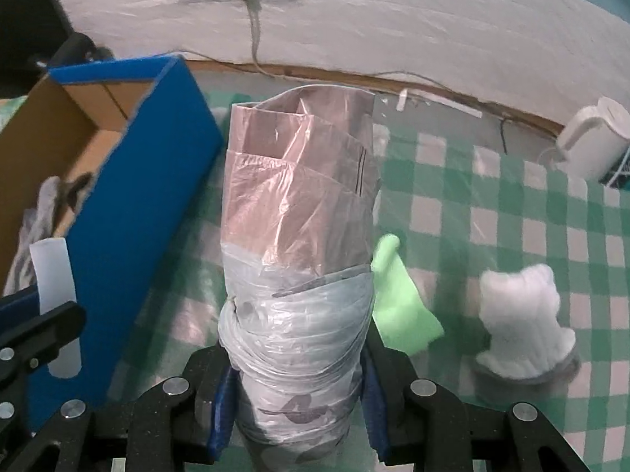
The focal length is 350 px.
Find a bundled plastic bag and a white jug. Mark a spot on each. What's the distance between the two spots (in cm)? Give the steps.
Bundled plastic bag: at (300, 173), depth ~ 7.5 cm
White jug: at (591, 143), depth ~ 54.9 cm
Gap in the image plane ~ 67.3 cm
Depth gap = 54.9 - 7.5 = 47.4 cm
Straight-line distance = sqrt(gap in the image plane**2 + depth gap**2) = sqrt(67.3**2 + 47.4**2) = 82.3 cm
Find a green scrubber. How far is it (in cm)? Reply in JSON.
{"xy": [406, 326], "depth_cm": 26.8}
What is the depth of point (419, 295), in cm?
28.2
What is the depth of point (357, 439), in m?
0.232
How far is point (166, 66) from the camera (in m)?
0.249
